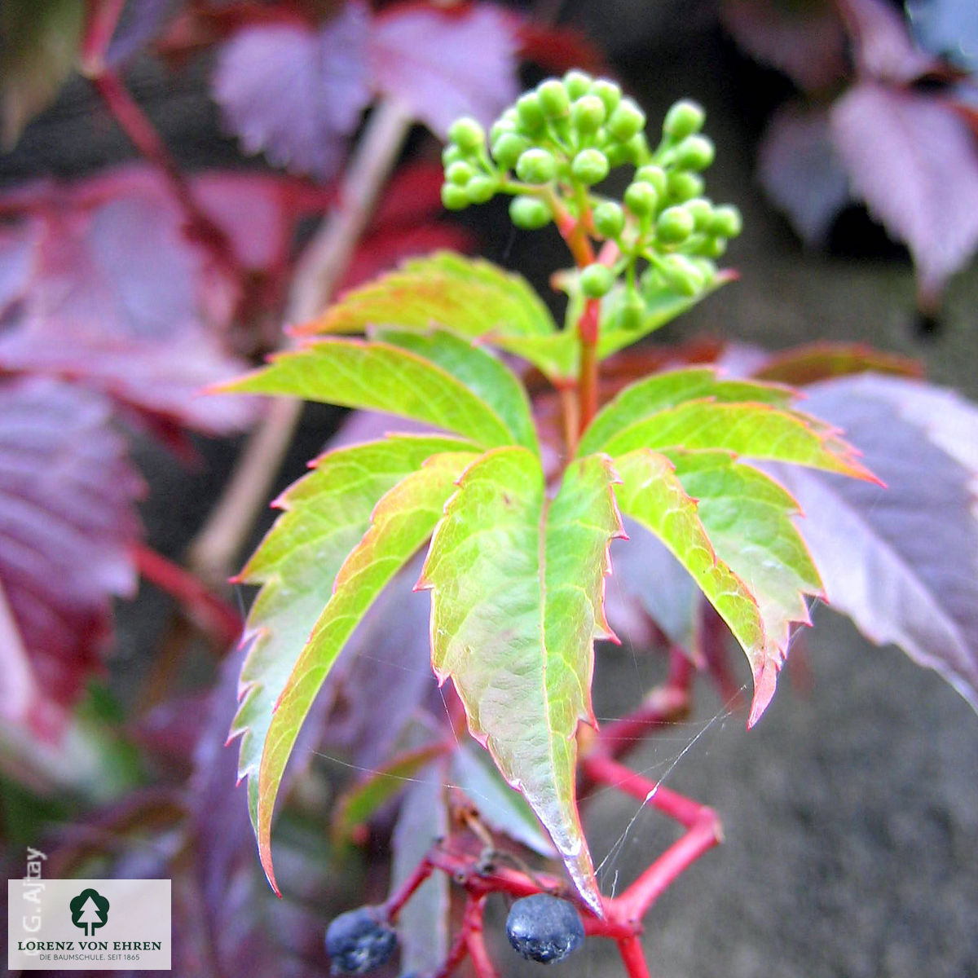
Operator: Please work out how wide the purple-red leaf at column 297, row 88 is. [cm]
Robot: about 2.7 centimeters
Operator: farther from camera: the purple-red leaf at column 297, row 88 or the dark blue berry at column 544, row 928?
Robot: the purple-red leaf
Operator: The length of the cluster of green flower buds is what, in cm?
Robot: about 2.9 centimeters
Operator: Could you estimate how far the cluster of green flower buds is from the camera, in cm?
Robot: about 11.7 centimeters
